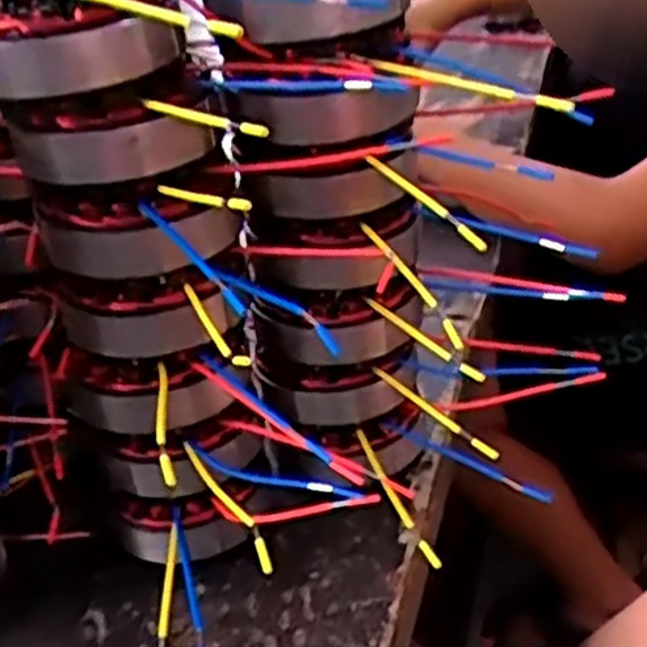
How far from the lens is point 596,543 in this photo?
0.896 metres

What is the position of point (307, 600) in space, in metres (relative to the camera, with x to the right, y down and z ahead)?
(-0.007, 0.131, 0.430)

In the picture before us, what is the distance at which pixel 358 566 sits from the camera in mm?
443

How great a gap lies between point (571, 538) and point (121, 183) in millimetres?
662

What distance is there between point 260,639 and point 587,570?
1.894ft

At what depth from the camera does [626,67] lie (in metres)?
1.127

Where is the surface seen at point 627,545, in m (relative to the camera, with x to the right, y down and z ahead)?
(0.397, 0.289, 1.176)

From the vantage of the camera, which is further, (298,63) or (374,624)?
(374,624)

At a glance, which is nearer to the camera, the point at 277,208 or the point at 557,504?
the point at 277,208

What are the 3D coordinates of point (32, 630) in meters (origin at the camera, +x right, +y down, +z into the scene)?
(-0.139, 0.146, 0.433)

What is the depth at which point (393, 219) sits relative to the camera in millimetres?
428

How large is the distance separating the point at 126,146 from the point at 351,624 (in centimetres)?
23.3

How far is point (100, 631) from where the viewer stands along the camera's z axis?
42.8 cm

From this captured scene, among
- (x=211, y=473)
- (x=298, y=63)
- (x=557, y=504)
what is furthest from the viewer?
(x=557, y=504)

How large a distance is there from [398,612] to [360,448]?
0.084m

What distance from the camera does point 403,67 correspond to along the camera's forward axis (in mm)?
370

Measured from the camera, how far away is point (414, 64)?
379 millimetres

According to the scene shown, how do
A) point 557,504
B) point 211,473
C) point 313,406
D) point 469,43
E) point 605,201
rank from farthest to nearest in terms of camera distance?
point 469,43 → point 557,504 → point 605,201 → point 313,406 → point 211,473

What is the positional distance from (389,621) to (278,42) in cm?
26.0

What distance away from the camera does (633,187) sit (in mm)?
685

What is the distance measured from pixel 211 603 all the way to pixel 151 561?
0.038 meters

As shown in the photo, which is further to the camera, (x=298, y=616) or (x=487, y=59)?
(x=487, y=59)

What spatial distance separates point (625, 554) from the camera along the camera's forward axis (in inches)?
44.28
